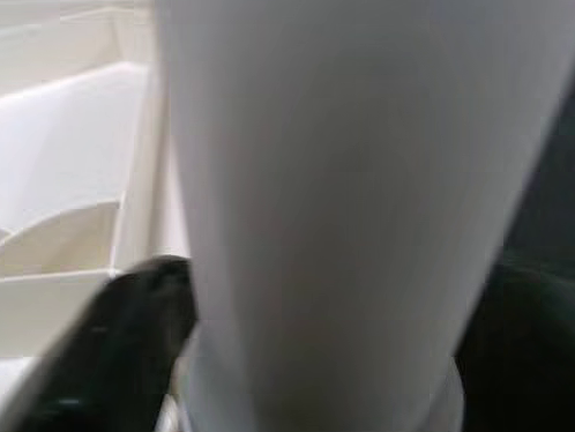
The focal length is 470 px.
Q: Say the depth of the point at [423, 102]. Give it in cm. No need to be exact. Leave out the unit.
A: 5
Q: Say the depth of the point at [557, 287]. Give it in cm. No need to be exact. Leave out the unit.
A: 7
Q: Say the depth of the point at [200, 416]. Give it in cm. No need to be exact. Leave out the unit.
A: 7
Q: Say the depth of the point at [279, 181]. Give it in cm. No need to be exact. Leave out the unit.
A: 5
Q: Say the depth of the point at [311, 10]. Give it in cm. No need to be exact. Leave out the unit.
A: 4
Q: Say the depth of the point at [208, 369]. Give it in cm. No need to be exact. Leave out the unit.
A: 7
